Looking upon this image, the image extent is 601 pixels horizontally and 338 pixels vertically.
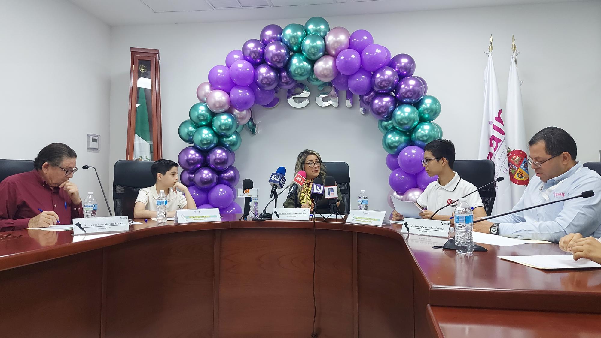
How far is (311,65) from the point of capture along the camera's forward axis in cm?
328

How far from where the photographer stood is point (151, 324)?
1.83 metres

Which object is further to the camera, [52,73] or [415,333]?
[52,73]

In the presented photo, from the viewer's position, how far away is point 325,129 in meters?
3.93

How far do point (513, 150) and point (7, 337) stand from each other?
363 cm

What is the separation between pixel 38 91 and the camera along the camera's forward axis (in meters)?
3.28

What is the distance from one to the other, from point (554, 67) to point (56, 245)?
422 cm

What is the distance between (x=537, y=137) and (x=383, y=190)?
7.05 ft

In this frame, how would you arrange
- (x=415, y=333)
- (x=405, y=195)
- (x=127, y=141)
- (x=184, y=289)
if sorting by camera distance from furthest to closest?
(x=127, y=141) > (x=405, y=195) > (x=184, y=289) > (x=415, y=333)

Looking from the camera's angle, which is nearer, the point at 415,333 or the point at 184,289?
the point at 415,333

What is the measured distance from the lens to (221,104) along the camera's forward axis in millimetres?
3318

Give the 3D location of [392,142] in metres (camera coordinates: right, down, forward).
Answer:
(0.81, -0.23, 3.26)

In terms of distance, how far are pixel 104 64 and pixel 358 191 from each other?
3156mm

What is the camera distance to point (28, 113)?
10.4ft

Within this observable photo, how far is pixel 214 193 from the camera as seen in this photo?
338 cm

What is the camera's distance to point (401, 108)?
3.12m

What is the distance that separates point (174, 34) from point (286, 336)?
347 cm

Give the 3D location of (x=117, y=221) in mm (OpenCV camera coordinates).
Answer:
(-868, 249, 1759)

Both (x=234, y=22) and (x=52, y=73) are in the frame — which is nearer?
(x=52, y=73)

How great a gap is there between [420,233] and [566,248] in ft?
1.99

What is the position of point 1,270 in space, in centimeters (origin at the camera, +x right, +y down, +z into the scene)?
(-89, 30, 110)

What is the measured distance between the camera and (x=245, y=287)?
217 centimetres

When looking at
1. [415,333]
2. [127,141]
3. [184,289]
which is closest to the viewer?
[415,333]
